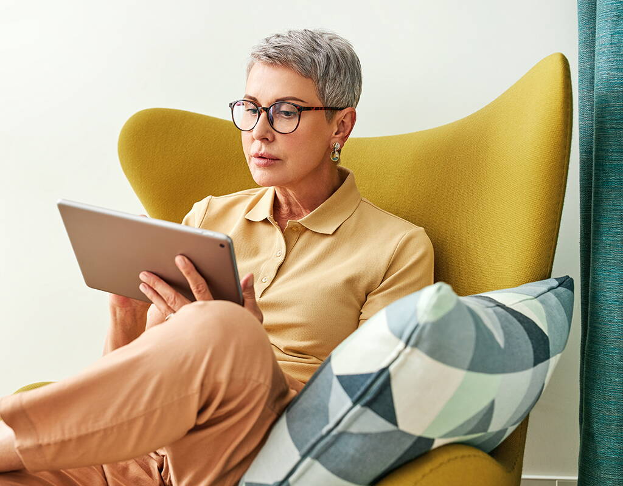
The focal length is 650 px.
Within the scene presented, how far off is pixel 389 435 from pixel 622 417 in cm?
60

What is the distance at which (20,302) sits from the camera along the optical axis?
215 centimetres

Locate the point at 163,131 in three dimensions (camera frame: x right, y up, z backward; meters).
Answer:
(-0.39, 0.30, -1.72)

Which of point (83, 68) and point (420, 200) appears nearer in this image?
point (420, 200)

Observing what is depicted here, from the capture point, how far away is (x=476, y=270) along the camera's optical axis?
4.45 feet

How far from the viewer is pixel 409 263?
53.1 inches

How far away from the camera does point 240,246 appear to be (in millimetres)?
1479

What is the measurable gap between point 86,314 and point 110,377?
4.55 ft

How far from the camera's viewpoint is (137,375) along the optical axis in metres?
0.85

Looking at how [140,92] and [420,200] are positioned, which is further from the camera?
[140,92]

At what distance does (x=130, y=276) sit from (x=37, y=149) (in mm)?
1112

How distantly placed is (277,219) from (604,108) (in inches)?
28.9

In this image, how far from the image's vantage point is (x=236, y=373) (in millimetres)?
877

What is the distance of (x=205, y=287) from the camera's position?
1107mm

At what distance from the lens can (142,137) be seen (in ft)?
5.57

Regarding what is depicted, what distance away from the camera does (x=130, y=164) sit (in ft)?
5.56

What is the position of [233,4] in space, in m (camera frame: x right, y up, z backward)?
(-0.24, 0.73, -1.97)

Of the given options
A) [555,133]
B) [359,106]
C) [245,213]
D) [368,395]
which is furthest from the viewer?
[359,106]

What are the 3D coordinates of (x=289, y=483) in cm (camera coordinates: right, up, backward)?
(-3, -32, -85)

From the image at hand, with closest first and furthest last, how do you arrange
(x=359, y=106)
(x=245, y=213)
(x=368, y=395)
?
(x=368, y=395) → (x=245, y=213) → (x=359, y=106)

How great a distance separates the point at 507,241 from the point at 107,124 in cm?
137

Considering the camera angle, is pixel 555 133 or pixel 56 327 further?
pixel 56 327

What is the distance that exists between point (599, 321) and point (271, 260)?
673 millimetres
